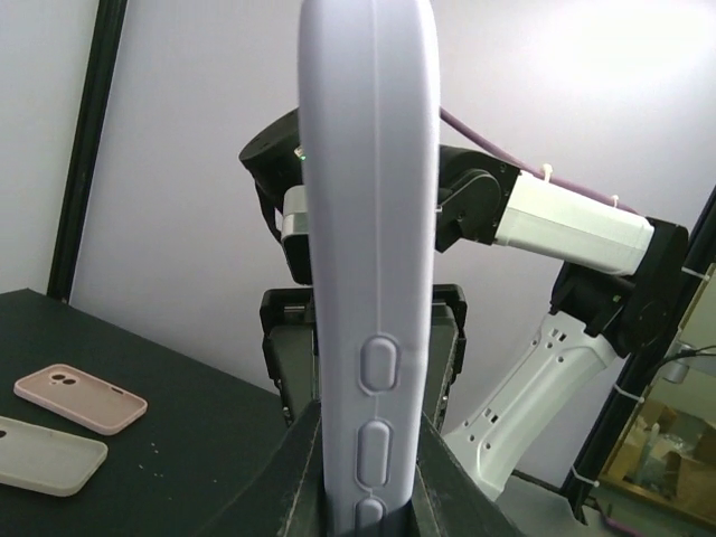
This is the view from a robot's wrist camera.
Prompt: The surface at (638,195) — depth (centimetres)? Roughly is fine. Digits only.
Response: 65

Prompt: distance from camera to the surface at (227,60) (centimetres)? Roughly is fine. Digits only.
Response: 73

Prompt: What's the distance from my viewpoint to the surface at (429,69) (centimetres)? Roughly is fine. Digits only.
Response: 4

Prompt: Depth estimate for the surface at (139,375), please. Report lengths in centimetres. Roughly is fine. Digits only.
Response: 67

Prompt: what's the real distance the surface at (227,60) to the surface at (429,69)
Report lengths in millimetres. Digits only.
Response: 801

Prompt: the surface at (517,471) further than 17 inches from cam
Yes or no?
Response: yes

